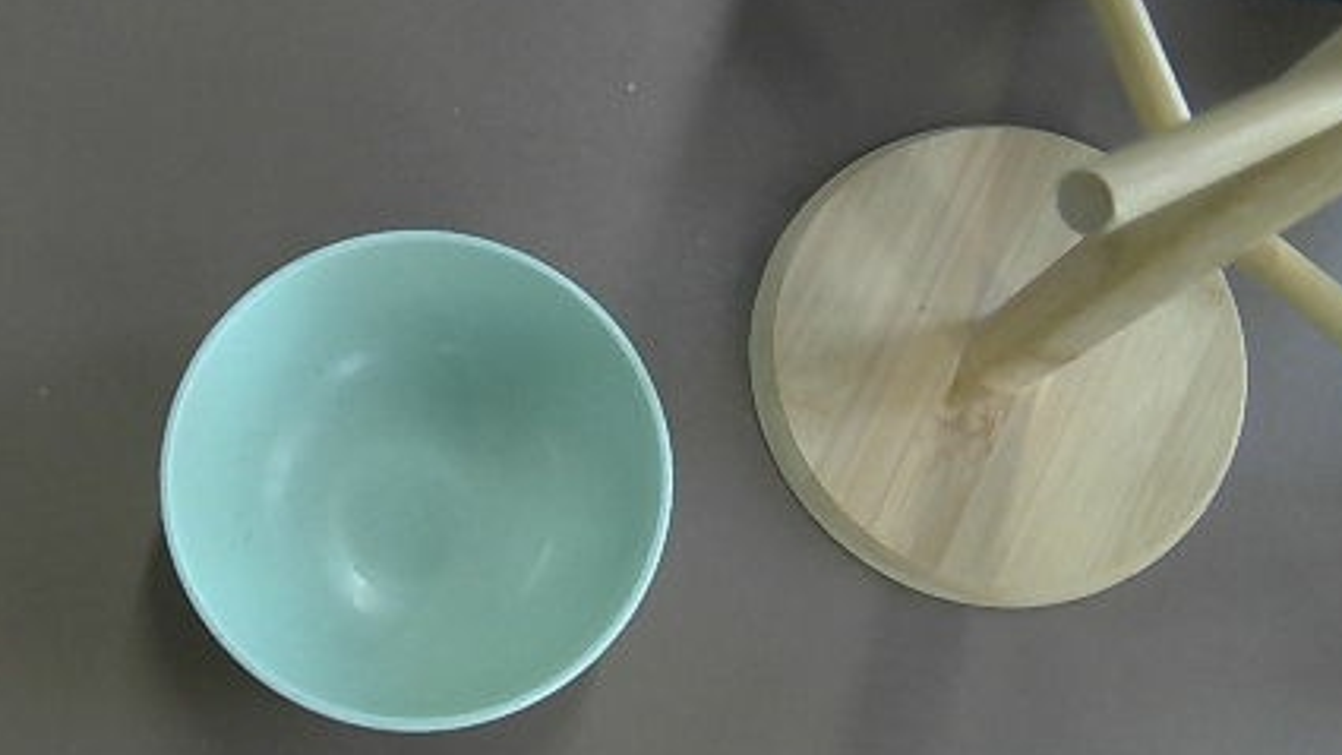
The pale-green bowl is roughly 13.3 cm across.
Along the camera's viewing axis, the wooden stand at (1002,399) is 43.7 cm out.
